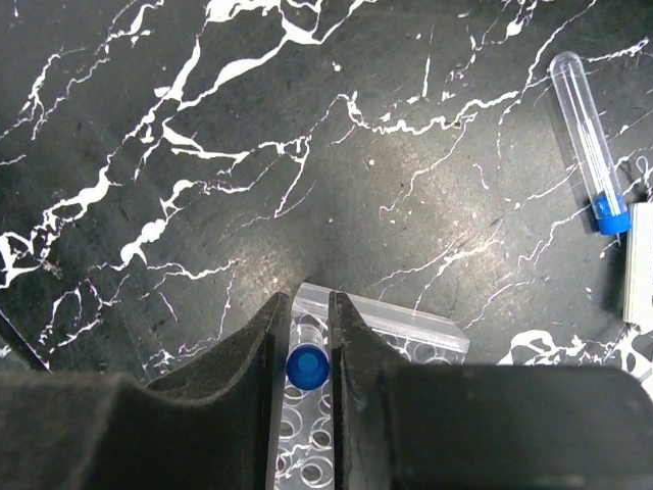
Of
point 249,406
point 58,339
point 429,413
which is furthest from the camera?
point 58,339

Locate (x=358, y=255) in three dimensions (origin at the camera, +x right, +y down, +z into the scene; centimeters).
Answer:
(1.5, 0.5, 21.3)

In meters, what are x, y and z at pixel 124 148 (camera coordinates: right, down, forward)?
(-0.097, -0.046, 0.212)

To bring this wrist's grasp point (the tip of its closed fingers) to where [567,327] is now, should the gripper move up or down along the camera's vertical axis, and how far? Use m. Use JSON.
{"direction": "down", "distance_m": 0.021}

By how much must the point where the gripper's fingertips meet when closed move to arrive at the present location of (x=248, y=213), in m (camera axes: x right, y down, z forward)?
(-0.031, -0.034, 0.064)

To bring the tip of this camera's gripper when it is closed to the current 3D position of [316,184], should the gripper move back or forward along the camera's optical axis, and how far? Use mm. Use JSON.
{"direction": "forward", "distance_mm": 61}

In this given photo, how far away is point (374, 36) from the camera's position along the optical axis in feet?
0.66

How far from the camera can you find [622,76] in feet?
0.65

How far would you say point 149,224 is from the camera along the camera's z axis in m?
0.22

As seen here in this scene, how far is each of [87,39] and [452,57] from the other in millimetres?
170

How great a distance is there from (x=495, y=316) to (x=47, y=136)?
0.23 metres

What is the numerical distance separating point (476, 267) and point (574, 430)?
0.621 ft

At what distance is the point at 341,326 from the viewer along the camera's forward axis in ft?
0.35

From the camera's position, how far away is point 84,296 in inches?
8.72

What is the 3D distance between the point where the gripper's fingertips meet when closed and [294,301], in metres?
0.07

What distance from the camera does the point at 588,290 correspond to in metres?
0.21

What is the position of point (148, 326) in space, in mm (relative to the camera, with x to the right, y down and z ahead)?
(-89, 41, 222)

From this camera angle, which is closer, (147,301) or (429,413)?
(429,413)

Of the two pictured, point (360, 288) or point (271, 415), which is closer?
point (271, 415)

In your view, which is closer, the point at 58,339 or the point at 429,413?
the point at 429,413

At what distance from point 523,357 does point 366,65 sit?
0.16m

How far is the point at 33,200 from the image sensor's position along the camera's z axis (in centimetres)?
21.7

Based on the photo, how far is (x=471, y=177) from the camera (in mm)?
207

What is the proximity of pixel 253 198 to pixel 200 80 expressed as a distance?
0.197 ft

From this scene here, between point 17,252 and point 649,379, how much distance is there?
0.32 meters

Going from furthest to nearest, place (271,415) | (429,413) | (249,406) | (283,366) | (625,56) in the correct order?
(625,56)
(283,366)
(271,415)
(249,406)
(429,413)

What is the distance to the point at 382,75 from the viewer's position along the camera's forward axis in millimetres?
204
